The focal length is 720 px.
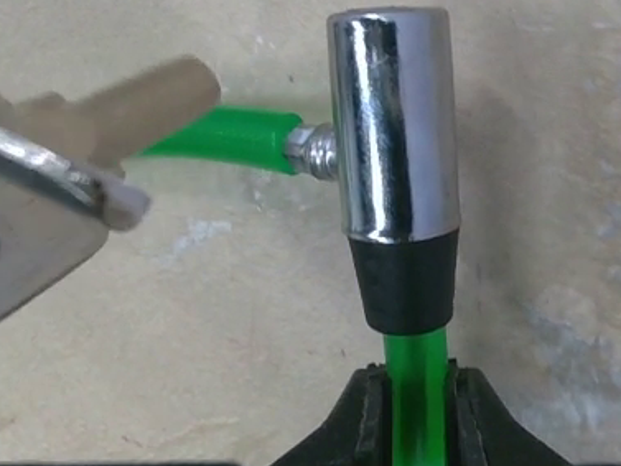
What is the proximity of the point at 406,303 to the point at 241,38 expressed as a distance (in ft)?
0.277

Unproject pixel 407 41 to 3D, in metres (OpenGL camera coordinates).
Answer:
(0.016, 0.031, -0.114)

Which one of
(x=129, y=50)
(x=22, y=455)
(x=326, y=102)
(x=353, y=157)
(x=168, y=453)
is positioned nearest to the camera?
(x=353, y=157)

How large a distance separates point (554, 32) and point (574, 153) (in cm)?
2.6

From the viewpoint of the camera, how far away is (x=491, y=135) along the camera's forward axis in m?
0.151

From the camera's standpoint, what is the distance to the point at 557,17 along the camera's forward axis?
140 mm

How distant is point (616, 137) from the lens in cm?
13.9

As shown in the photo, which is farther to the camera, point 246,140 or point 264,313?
point 264,313

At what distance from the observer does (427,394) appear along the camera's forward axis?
0.131 metres

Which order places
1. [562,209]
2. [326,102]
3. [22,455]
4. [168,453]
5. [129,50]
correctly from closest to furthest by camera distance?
1. [562,209]
2. [326,102]
3. [129,50]
4. [168,453]
5. [22,455]

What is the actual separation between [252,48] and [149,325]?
0.082 metres

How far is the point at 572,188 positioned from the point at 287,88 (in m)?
0.071

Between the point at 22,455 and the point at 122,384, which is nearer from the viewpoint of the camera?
the point at 122,384

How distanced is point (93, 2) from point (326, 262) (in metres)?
0.091

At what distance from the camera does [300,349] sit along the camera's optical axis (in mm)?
185

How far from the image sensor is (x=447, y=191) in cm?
12.1

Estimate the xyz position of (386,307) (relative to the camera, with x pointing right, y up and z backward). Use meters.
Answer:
(0.014, -0.013, -0.127)

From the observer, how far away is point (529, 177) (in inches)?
5.86

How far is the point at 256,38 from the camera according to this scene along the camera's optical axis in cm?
17.4

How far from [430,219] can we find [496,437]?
0.039 metres

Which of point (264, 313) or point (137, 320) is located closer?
point (264, 313)

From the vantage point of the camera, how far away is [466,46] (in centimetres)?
15.0

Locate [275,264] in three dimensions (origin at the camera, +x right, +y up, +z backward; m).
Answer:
(-0.008, -0.008, -0.183)
